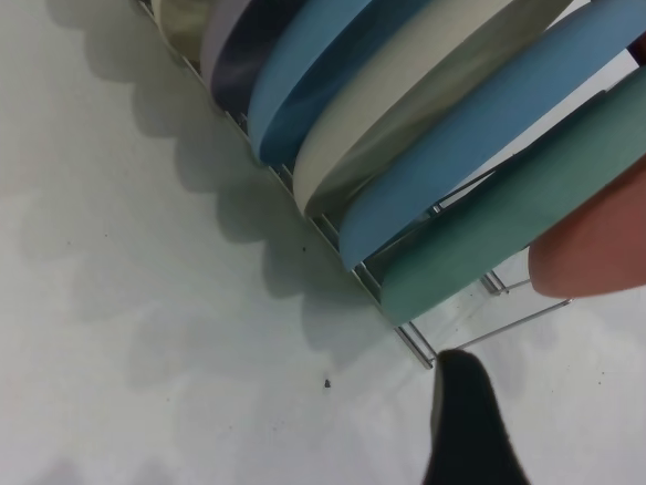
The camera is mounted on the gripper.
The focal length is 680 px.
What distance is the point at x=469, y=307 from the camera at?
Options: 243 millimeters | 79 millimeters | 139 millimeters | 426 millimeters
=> 426 millimeters
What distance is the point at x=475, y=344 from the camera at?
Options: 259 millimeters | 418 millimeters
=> 418 millimeters
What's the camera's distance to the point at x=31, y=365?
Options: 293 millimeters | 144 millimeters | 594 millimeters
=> 293 millimeters
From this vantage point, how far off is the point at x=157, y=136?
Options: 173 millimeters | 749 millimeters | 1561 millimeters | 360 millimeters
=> 360 millimeters
